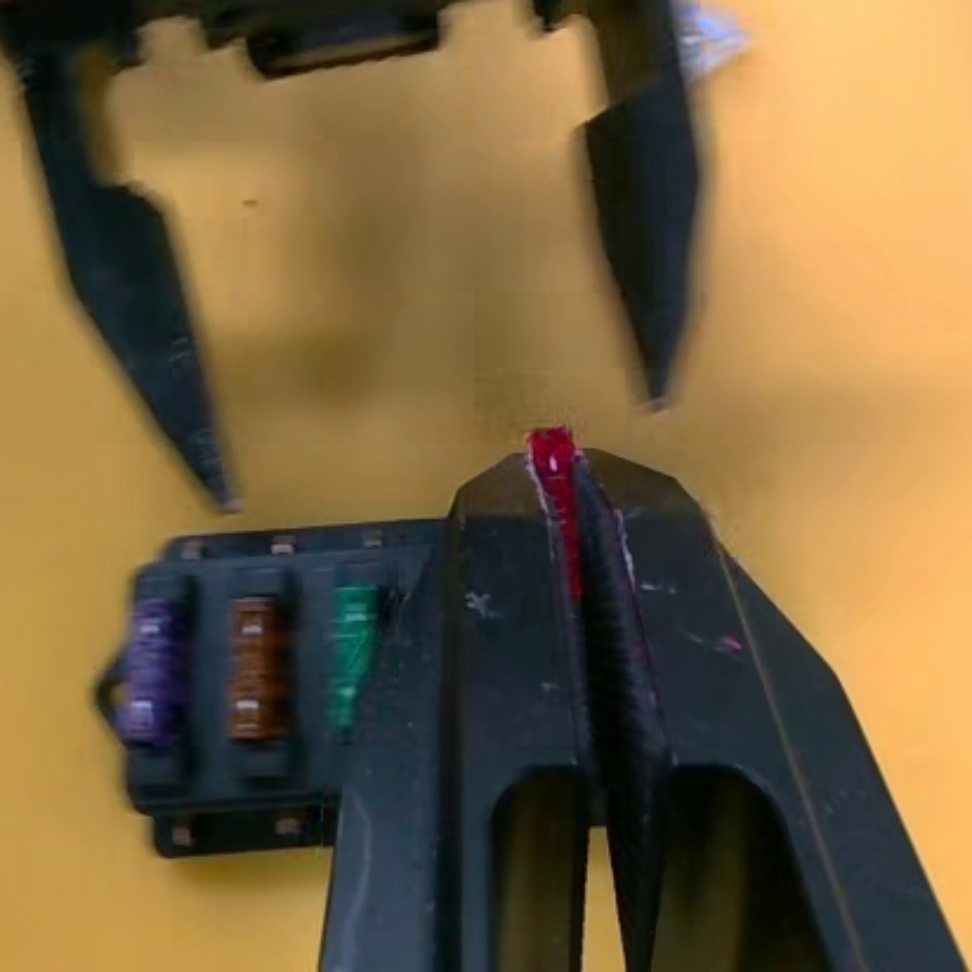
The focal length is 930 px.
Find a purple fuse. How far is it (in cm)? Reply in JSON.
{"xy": [156, 628], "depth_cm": 14.2}
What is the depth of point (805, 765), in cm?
6.1
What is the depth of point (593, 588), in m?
0.08
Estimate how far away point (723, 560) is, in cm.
7.4
